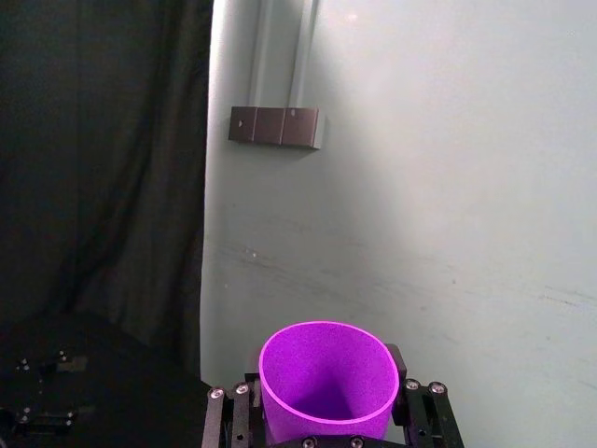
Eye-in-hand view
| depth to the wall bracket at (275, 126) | 89.1cm |
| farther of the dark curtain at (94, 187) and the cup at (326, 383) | the dark curtain |
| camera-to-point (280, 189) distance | 92.3cm |
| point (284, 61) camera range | 90.9cm |
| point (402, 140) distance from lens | 75.6cm |
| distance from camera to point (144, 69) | 87.1cm |
